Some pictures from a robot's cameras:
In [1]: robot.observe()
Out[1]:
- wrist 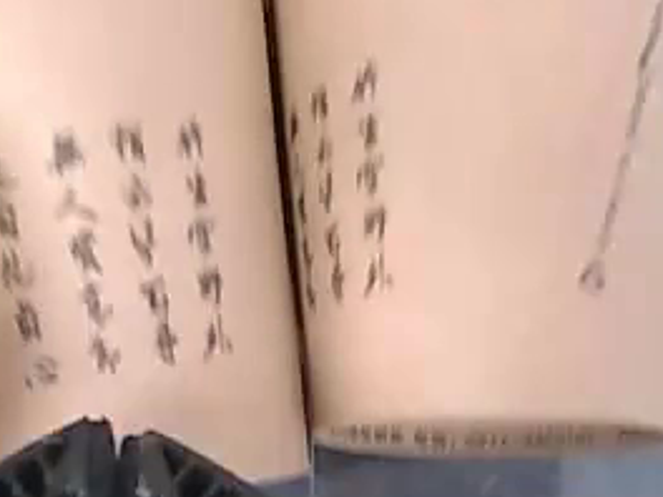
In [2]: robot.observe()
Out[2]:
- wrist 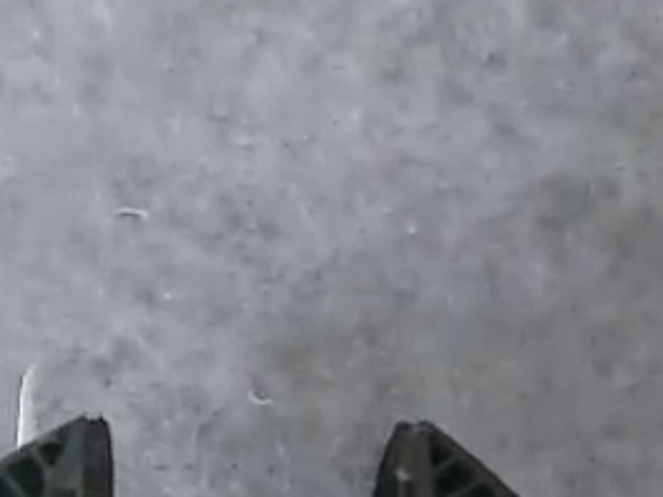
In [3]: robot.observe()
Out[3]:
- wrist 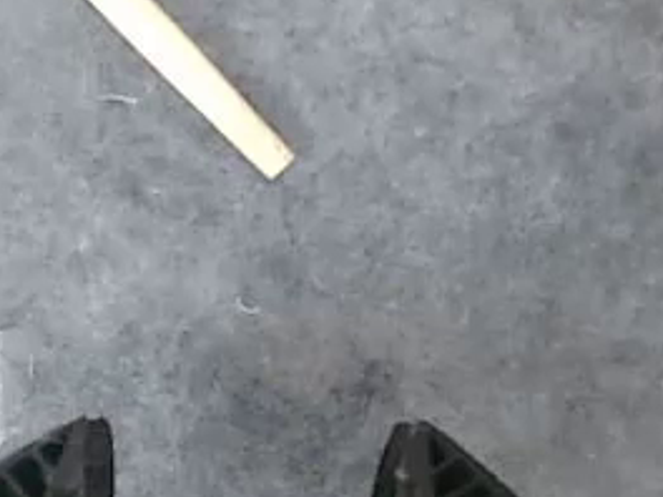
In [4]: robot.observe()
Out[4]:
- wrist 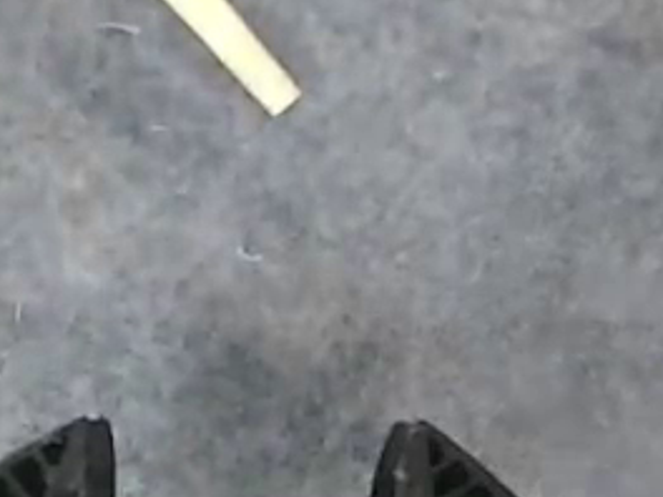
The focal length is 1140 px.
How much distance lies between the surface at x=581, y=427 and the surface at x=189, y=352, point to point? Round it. My estimate is 0.05m.
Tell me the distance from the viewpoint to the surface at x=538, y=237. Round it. Approximately 0.14m.
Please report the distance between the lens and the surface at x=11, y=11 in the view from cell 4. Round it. 0.13m from the camera.
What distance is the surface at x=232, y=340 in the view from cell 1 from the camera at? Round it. Approximately 0.15m.
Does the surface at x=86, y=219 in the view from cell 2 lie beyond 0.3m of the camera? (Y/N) N
